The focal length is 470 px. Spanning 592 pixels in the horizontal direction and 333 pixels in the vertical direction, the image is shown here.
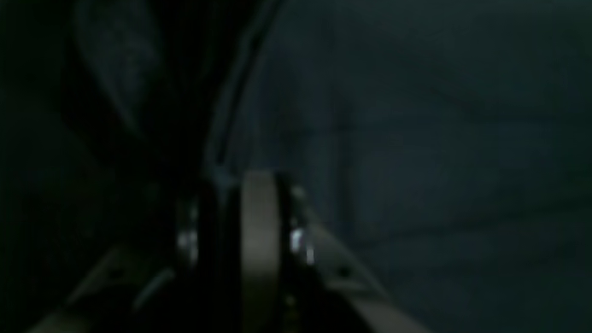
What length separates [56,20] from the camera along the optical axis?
14.4cm

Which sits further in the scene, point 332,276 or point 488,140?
point 488,140

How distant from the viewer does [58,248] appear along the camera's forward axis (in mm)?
130

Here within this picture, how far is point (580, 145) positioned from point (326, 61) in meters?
0.11

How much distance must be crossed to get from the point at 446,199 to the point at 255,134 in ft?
0.25

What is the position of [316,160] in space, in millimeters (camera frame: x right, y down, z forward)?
(6, -2, 162)

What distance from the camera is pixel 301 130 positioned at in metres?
0.16

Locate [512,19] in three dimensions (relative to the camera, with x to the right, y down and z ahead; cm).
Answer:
(8.8, -6.0, 21.1)

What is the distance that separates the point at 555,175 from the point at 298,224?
5.49 inches

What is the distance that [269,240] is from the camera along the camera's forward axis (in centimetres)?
9.4

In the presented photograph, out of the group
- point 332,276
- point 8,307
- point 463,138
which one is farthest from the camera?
point 463,138

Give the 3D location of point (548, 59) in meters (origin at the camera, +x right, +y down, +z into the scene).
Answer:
(0.102, -0.043, 0.210)

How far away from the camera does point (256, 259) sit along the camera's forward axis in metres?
0.09

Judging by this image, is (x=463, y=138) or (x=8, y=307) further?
(x=463, y=138)

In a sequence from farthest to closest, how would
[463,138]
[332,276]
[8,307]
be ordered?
[463,138]
[8,307]
[332,276]

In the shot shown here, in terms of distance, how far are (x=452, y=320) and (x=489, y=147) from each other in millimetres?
67

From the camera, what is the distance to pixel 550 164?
19.5 centimetres

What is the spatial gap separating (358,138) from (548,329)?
103 mm

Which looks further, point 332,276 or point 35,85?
point 35,85

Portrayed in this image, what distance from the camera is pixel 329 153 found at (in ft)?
0.54

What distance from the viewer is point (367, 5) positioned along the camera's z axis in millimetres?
188

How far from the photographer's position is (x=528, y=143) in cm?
19.4
